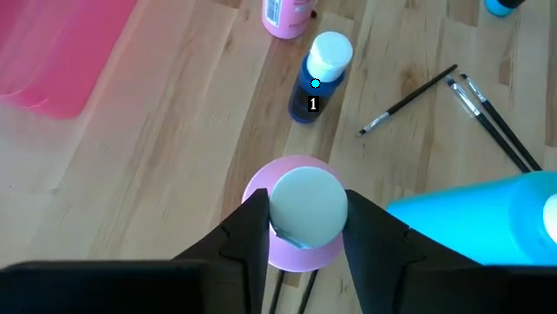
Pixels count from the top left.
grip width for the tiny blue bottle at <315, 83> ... 3.0 centimeters
